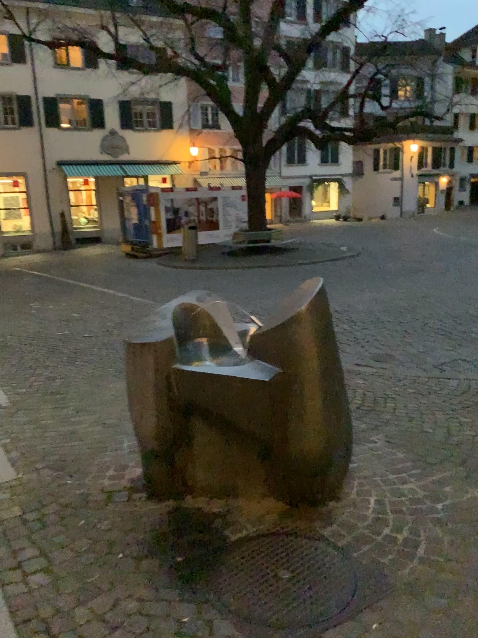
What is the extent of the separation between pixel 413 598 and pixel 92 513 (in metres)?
1.57

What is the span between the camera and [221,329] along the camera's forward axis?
3.13 metres

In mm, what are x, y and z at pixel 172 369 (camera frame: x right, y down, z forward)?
(-342, 293, 2709)

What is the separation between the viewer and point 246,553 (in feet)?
7.84

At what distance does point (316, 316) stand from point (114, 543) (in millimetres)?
1430

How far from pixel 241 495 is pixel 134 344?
100cm

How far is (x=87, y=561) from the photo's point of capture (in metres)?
2.29

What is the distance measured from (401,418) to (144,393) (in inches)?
86.9

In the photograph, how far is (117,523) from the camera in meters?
2.60

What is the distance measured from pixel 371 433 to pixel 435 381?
149cm

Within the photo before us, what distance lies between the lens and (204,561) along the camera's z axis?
234 cm

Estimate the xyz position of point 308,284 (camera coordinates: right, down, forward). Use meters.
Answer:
(0.35, -0.14, 2.58)

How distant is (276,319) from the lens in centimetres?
269

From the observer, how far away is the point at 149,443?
2.80 m

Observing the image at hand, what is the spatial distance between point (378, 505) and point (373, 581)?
0.61 meters

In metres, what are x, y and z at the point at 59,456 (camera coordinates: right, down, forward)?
(-1.15, 0.93, 3.39)

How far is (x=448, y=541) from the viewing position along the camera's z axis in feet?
8.05

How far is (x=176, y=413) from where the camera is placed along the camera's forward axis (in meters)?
2.78
